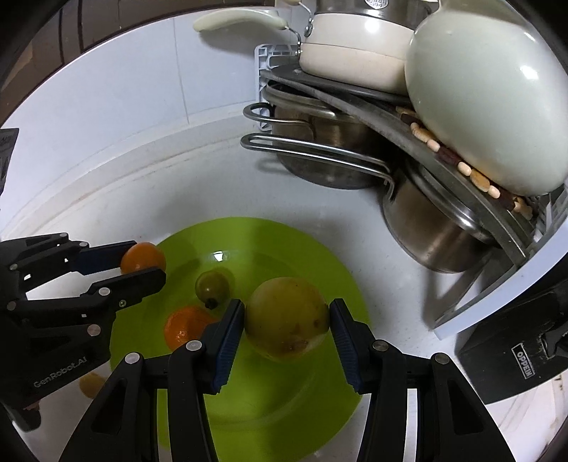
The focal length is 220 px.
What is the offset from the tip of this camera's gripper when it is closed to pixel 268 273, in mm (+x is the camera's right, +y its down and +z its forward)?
(-18, -10, 65)

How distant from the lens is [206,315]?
0.14m

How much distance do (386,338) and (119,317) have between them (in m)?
0.24

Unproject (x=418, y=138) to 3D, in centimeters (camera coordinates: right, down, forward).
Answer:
(9.0, -7.3, 11.8)

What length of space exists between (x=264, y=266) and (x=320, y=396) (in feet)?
0.40

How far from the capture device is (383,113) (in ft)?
0.47

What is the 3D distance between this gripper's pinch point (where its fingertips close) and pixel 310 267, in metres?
0.06

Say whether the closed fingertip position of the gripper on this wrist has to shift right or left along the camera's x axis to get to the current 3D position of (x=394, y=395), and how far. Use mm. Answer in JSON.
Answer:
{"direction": "right", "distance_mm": 32}

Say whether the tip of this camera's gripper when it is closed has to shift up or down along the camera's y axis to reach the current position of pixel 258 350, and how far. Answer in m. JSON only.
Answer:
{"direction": "down", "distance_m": 0.021}

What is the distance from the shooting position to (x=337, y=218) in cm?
24.6

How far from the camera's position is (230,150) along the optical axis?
0.33m

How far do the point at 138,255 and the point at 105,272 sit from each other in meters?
0.13

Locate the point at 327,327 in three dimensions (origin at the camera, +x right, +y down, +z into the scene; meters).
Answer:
(0.022, 0.045, 0.110)

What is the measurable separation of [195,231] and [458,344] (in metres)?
0.29

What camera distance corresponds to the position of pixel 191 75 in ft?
0.80

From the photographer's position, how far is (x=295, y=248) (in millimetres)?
198

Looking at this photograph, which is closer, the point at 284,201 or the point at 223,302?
the point at 223,302

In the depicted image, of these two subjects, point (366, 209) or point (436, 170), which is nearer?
point (436, 170)

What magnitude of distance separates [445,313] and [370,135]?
0.20 meters

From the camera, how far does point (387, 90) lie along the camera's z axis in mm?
163

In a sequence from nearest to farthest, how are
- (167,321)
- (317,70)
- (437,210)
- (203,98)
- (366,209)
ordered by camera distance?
(167,321)
(437,210)
(317,70)
(366,209)
(203,98)

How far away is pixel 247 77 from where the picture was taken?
287 mm

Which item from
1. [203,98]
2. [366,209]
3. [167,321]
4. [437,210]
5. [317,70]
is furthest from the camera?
[203,98]

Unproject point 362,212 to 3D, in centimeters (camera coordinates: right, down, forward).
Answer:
(9.1, -3.8, 25.4)

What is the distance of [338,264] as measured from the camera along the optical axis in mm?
184

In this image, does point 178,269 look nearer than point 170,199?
Yes

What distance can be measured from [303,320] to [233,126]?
1.160ft
